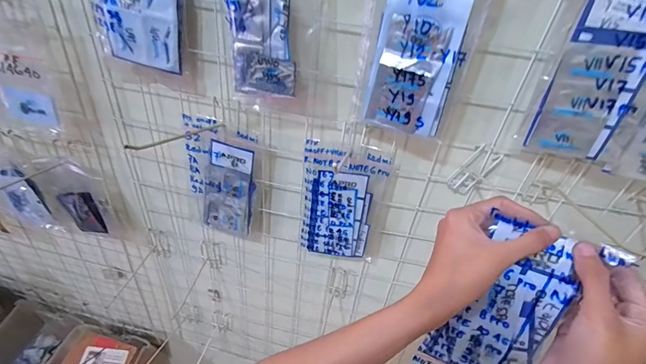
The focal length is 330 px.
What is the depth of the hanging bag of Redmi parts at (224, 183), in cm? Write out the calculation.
Opposite edges: (216, 118), (220, 231)
Actual span: about 17.6 cm
Apparent span = sqrt((220 - 216)^2 + (231 - 118)^2) = 113 px
Distance from the camera = focal length * actual span / apparent span = 330 * 17.6 / 113 = 51.4 cm
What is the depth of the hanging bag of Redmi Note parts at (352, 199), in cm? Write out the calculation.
Opposite edges: (345, 148), (345, 258)
Actual span: about 16.6 cm
Apparent span = 258 - 148 = 110 px
Distance from the camera = focal length * actual span / apparent span = 330 * 16.6 / 110 = 49.8 cm
